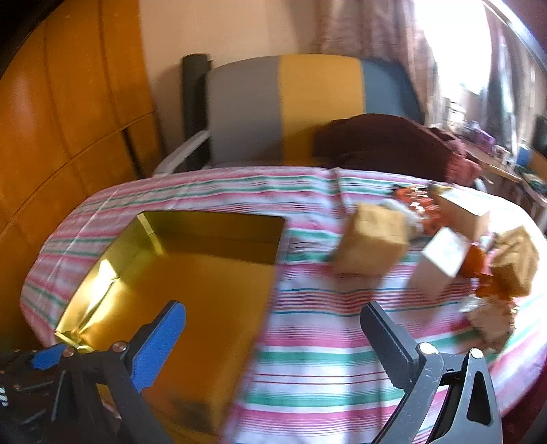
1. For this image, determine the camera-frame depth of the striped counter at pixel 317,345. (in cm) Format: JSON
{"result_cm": 19.1}
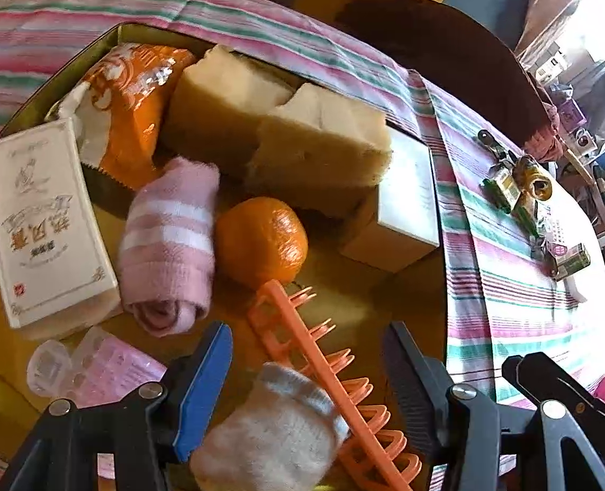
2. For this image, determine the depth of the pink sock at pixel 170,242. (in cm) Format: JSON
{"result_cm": 13.7}
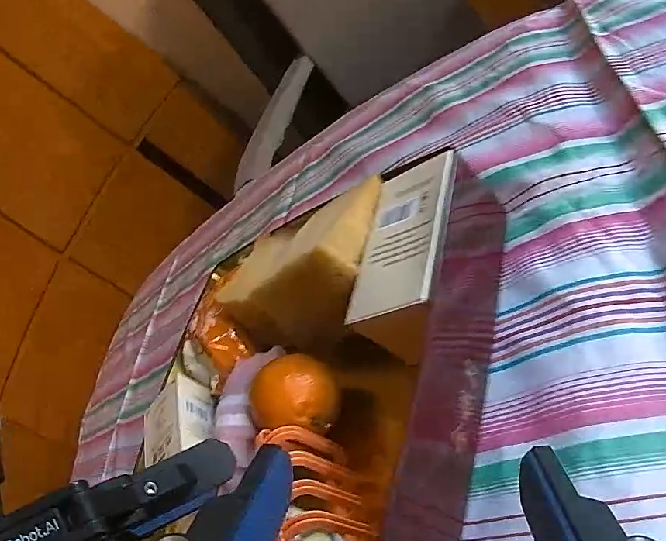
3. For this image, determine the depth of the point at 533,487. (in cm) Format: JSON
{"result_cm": 9.3}
